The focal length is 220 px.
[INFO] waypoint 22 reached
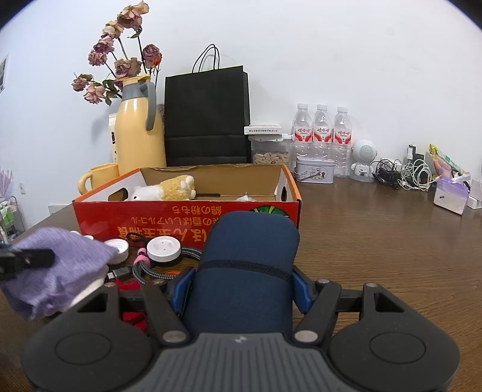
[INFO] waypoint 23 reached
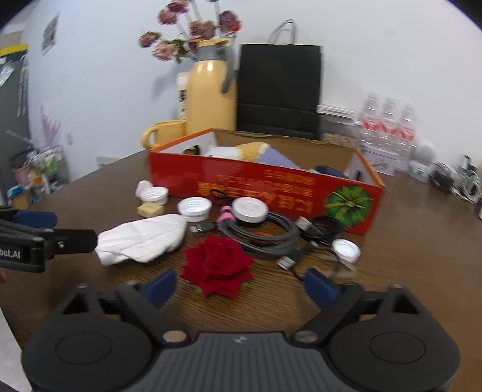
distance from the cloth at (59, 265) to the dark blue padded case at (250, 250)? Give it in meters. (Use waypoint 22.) About 0.183m
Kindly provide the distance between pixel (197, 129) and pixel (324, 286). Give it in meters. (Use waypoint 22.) About 0.613m
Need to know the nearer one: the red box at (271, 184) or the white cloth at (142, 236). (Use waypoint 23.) The white cloth
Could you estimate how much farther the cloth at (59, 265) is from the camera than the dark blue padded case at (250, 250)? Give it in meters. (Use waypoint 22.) About 0.029m
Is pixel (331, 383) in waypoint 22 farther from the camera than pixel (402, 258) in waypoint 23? No
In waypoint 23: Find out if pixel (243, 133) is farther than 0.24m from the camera Yes
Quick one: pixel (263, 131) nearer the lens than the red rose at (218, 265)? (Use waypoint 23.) No
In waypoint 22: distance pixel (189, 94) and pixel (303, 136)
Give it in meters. About 0.359m
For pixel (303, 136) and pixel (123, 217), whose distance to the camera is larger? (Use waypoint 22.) Pixel (303, 136)
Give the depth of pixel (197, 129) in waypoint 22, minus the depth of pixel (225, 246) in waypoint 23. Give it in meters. 0.427m
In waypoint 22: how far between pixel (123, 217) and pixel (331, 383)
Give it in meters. About 0.292m
